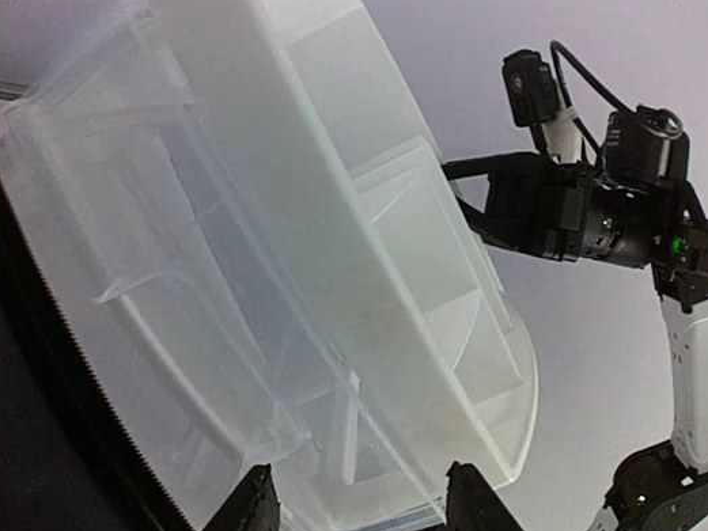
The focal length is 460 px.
Which is nearest the camera out of the spot at (688,40) and the spot at (631,234)?
The spot at (631,234).
Which is nearest the camera out of the spot at (599,230) and the spot at (424,65)?
The spot at (599,230).
Which is nearest the camera out of the spot at (511,247) and the spot at (707,37)?
The spot at (511,247).
From the camera, how far is the spot at (699,292)?
Roughly 28 cm.
Length of the straight line joining the spot at (631,234) and the spot at (707,37)?
Roughly 37 cm.
